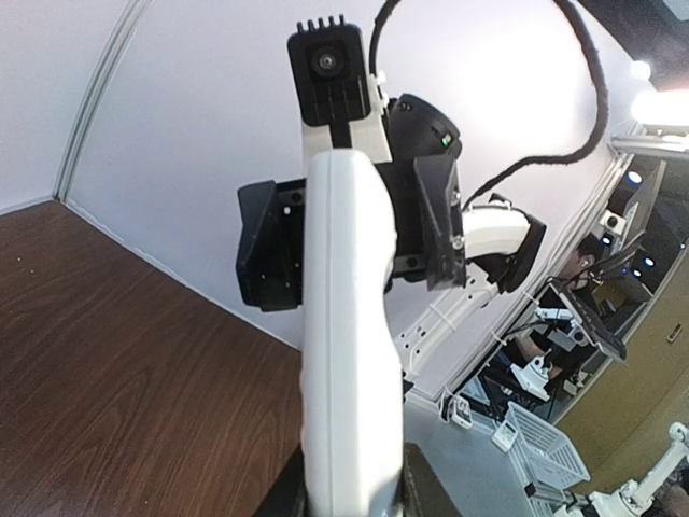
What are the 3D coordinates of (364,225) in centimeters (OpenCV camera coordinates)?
(0.2, -0.9, 7.4)

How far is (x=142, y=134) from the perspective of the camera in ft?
2.041

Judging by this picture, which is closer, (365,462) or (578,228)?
(365,462)

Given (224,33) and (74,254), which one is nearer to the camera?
(74,254)

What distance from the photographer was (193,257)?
702 mm

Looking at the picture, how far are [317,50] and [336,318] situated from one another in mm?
141

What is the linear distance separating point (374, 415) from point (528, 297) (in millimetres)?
749

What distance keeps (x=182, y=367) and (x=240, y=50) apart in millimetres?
567

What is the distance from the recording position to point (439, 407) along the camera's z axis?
0.787 metres

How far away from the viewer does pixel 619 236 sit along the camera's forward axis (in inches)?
24.56

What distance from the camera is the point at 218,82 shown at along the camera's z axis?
23.44 inches

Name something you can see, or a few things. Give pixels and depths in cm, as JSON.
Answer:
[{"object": "remote", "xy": [345, 345], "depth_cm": 6.8}]

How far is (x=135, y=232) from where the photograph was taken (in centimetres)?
68.5

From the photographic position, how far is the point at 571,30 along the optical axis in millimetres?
544

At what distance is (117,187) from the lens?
0.656 meters

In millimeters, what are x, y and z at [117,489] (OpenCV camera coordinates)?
(-240, 224, 269)

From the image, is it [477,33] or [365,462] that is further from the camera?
[477,33]

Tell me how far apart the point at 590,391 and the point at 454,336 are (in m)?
2.522
